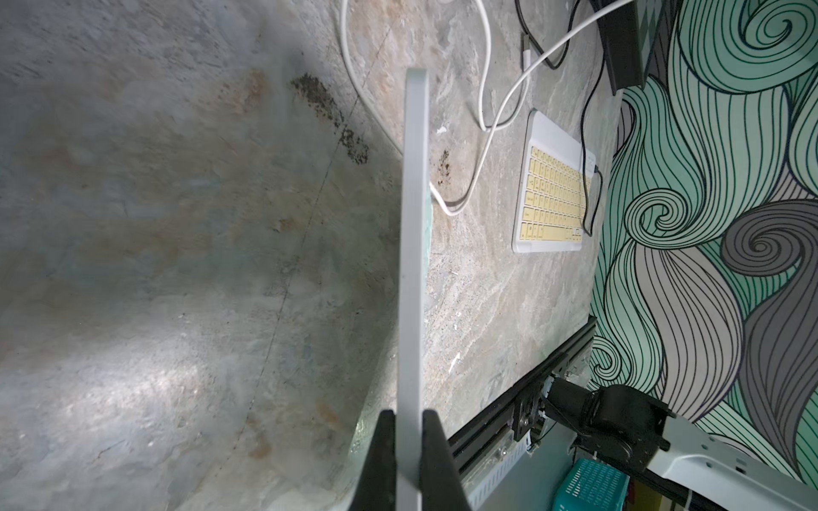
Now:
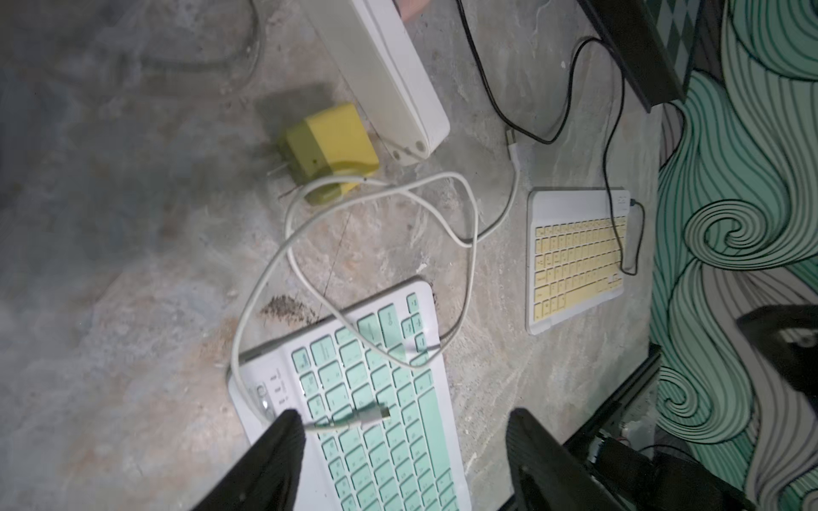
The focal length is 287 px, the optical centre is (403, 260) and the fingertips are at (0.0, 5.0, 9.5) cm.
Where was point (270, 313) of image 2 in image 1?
[301, 91]
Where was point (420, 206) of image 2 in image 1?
[449, 63]
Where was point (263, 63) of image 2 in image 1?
out of view
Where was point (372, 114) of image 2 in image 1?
out of view
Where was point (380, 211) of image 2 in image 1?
[416, 44]
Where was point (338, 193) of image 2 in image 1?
out of view
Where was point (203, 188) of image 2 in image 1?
out of view
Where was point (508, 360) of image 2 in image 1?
[495, 269]
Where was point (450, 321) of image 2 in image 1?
[457, 202]
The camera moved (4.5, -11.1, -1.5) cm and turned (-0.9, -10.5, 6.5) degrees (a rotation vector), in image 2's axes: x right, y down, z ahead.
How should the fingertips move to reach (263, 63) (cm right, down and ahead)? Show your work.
In image 1: out of view, so can't triangulate
Depth ≈ 15.8 cm
Right of the camera ≈ -7.7 cm
Down from the camera ≈ -10.2 cm
Offset = (right, down, depth) - fingertips = (-7.7, -10.2, 15.8) - (0.0, 5.0, 9.5) = (-7.7, -15.2, 6.3) cm
Is that point where the fingertips would close? no
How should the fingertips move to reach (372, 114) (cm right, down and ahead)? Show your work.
In image 1: out of view, so can't triangulate
Depth ≈ 19.0 cm
Right of the camera ≈ -2.1 cm
Down from the camera ≈ -9.0 cm
Offset = (right, down, depth) - fingertips = (-2.1, -9.0, 19.0) - (0.0, 5.0, 9.5) = (-2.1, -14.0, 9.5) cm
Is that point where the fingertips would close? no
